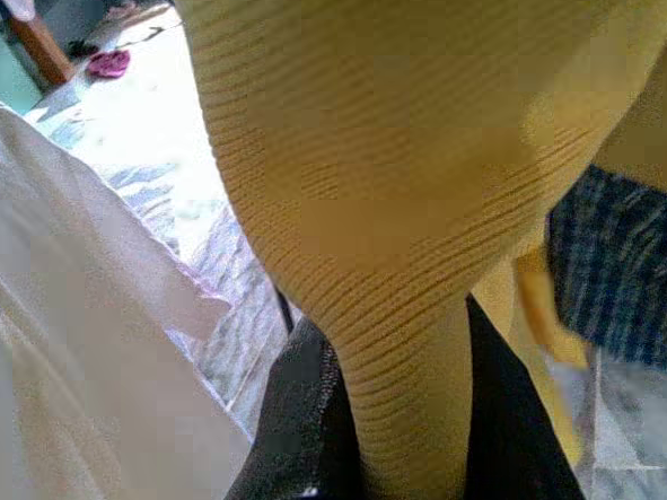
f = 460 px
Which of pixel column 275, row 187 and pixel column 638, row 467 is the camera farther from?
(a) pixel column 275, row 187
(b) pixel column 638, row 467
b
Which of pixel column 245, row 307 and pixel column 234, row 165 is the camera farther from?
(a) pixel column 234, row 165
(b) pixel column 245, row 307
b
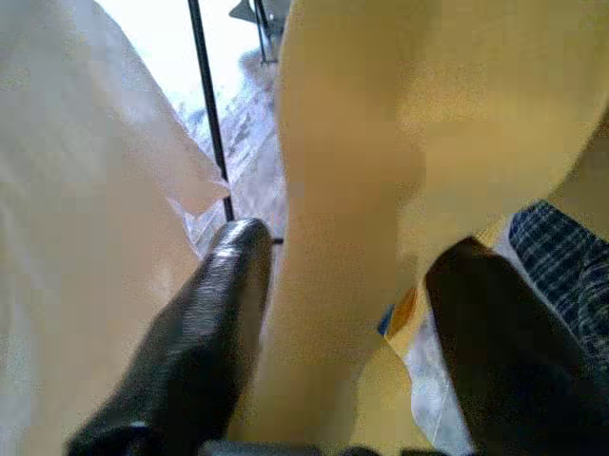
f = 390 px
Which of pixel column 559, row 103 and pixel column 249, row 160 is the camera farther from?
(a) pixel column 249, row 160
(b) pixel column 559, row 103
a
